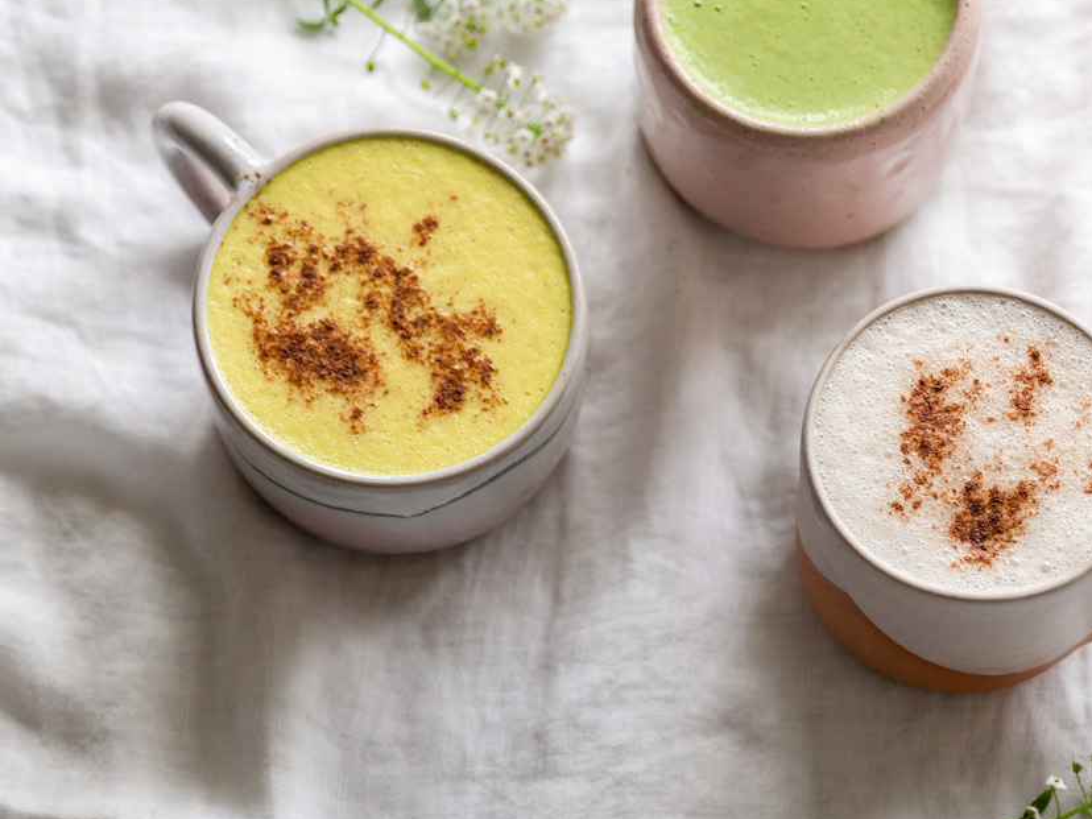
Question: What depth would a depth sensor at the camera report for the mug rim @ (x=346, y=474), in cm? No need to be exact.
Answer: Around 53 centimeters

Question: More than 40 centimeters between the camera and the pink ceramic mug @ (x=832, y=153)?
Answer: Yes

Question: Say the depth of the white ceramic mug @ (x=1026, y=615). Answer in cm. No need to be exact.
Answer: Around 52 centimeters

